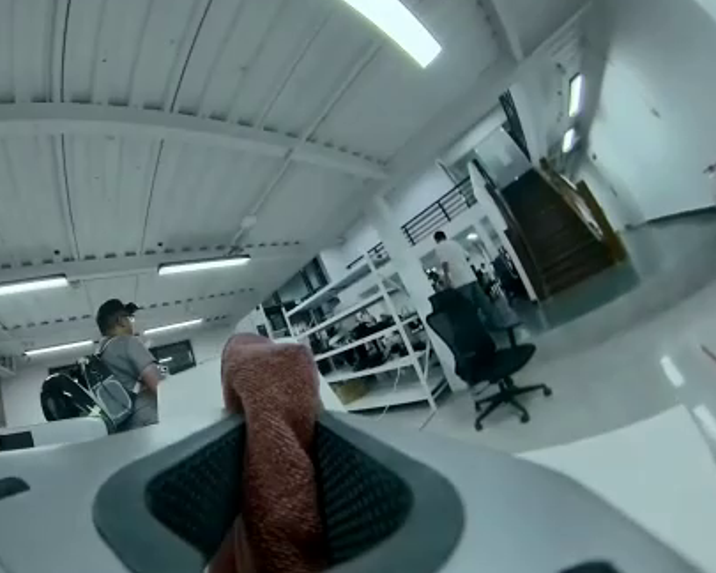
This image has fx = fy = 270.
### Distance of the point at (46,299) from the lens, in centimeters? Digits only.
203.0

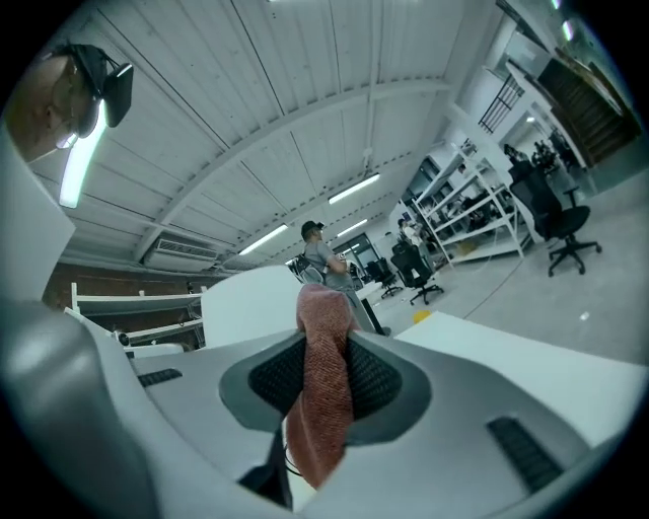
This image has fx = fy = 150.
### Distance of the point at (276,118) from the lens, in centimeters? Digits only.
133.6

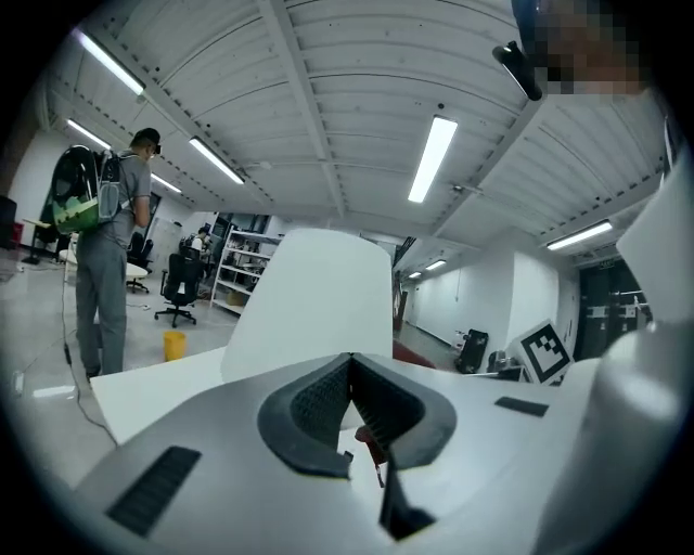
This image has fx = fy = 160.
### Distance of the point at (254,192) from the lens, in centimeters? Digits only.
312.1

